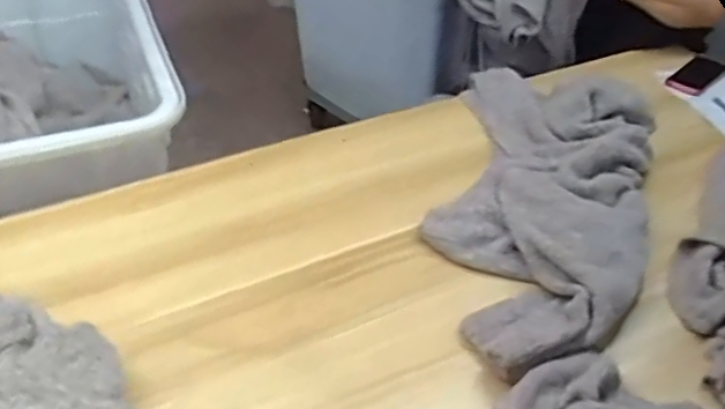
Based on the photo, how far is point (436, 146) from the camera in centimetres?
132.3

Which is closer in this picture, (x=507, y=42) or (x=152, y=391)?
(x=152, y=391)

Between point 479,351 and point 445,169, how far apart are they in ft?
1.548

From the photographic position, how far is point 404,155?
1314 mm

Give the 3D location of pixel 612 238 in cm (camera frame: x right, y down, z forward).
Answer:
(36.8, 5.0, 104.3)

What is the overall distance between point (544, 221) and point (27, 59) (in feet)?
3.894

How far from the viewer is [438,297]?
101.4cm

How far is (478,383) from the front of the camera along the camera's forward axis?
0.897 metres

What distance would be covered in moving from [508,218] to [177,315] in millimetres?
505

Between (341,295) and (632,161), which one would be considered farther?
(632,161)

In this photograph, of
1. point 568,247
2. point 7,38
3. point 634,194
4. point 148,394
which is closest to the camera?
point 148,394

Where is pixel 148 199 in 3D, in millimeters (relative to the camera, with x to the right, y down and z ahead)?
(-355, -9, 1173)

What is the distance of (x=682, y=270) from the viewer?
3.395 ft

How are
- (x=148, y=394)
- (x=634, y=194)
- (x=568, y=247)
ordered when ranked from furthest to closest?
(x=634, y=194) > (x=568, y=247) > (x=148, y=394)

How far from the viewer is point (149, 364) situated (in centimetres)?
90.5

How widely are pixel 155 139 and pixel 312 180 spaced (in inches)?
11.06

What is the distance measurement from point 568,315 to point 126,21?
1204 mm

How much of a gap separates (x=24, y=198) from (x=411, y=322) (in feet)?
2.429

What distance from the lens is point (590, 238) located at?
3.394 ft

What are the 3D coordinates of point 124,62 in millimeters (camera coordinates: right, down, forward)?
(-574, -341, 1706)

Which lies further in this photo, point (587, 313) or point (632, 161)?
point (632, 161)

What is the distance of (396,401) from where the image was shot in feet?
2.876

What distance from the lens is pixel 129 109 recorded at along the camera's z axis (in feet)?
5.394
